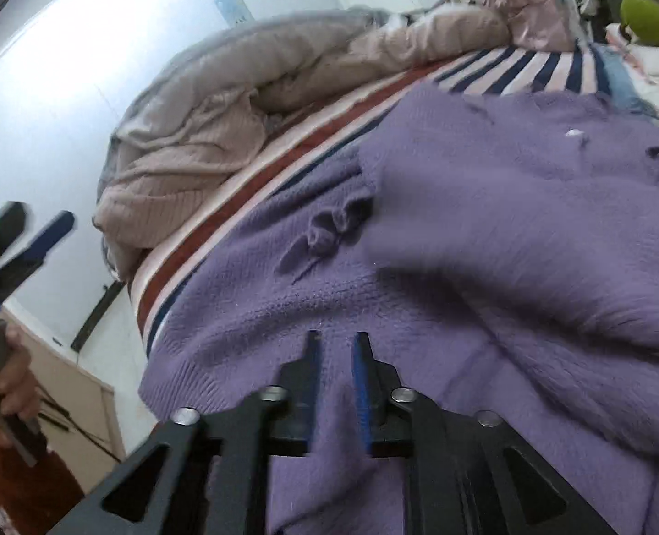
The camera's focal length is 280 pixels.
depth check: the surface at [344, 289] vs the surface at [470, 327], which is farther the surface at [344, 289]
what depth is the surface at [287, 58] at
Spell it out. forty-eight centimetres
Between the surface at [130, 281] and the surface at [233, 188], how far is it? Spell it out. twenty-eight centimetres
